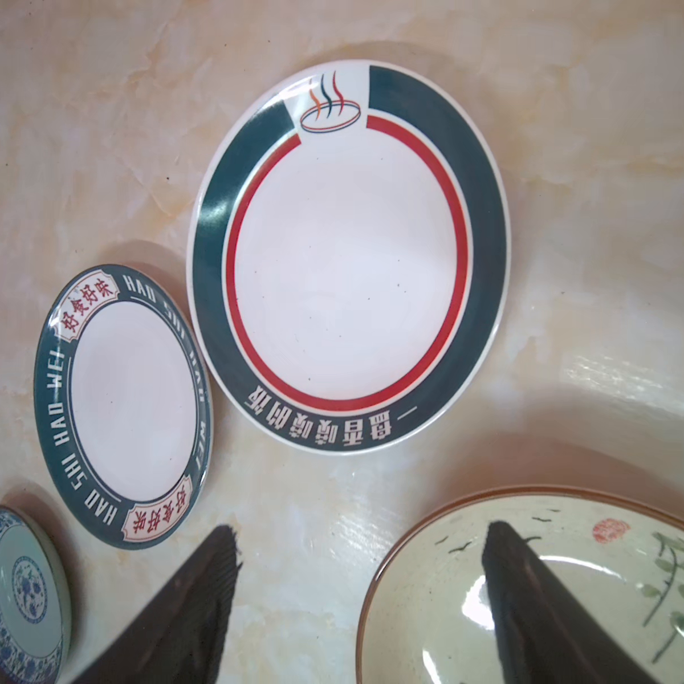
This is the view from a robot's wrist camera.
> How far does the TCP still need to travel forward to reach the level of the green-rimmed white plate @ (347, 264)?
138 millimeters.
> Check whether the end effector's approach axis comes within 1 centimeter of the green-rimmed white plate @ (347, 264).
No.
